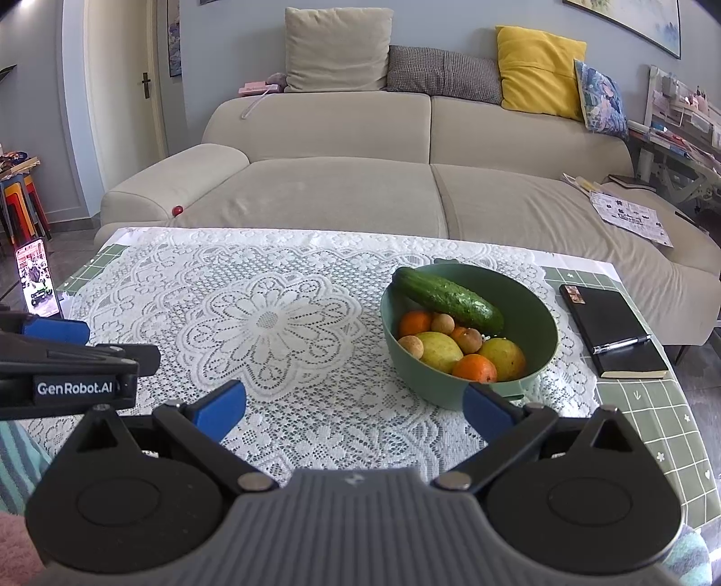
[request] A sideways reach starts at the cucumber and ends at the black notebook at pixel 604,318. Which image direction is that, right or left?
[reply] Right.
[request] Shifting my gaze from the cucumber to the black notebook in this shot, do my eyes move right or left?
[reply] Right.
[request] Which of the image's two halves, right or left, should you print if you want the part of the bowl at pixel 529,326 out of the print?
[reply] Left.
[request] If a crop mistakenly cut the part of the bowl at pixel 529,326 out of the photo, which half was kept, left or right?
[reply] Left.
